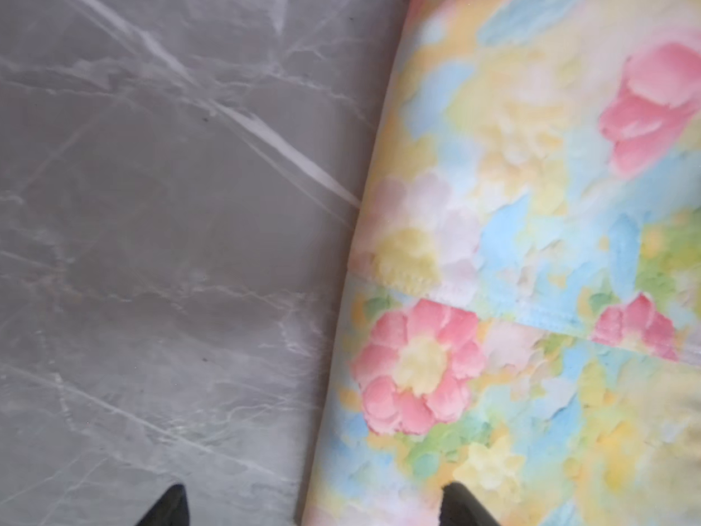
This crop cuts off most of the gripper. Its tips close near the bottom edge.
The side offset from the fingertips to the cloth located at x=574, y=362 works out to 9.3 cm right.
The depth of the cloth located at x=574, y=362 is 13.3 cm.
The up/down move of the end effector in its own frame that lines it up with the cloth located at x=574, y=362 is 0.7 cm up.
